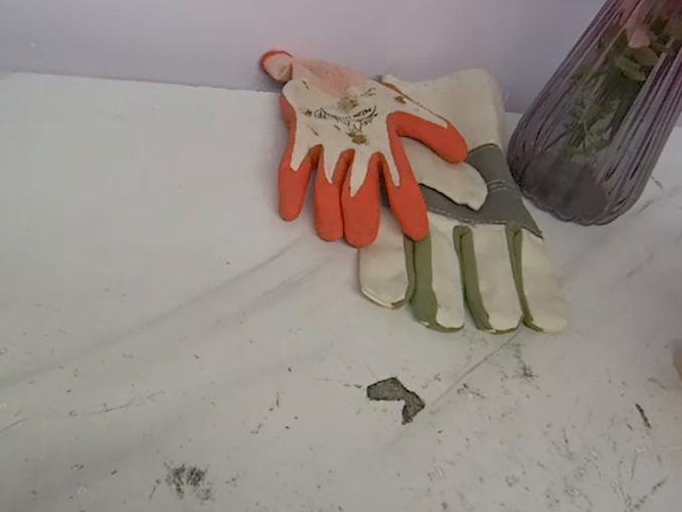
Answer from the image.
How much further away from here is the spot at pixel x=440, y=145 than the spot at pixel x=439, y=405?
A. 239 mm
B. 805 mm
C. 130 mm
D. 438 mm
C
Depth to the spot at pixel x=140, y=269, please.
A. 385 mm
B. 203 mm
A
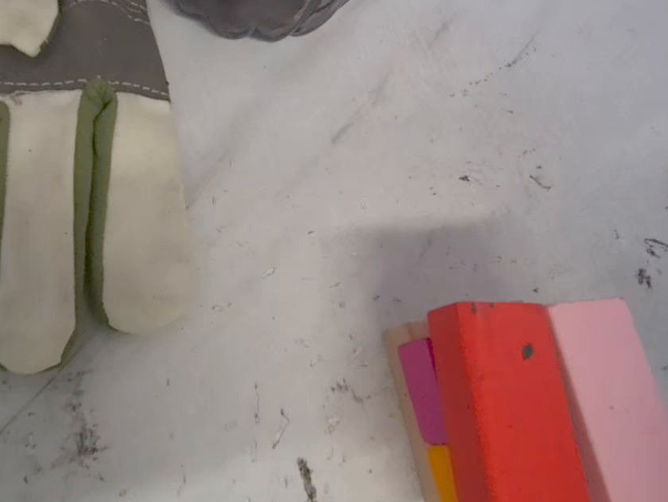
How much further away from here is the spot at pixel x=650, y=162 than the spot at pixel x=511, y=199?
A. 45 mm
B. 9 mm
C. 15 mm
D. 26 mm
A
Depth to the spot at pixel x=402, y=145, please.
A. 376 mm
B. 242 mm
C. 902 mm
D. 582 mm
B
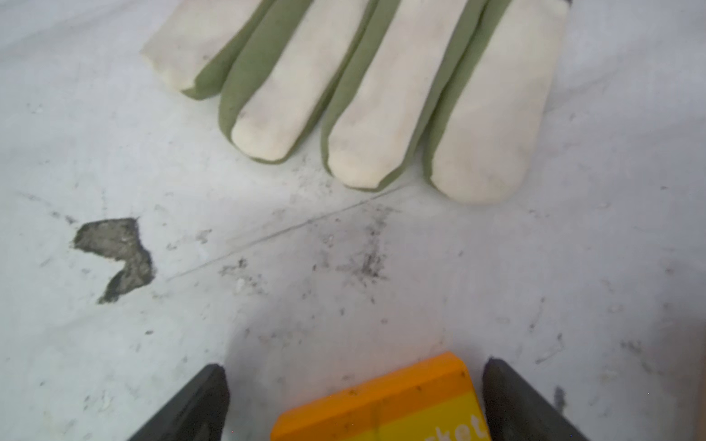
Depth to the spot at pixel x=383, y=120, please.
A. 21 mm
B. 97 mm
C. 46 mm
B
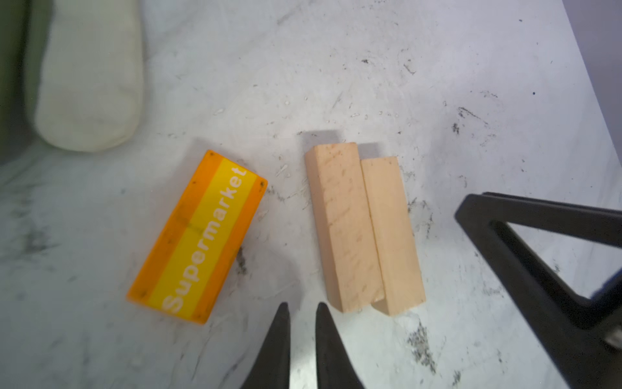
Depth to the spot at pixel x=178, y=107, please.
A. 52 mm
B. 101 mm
B
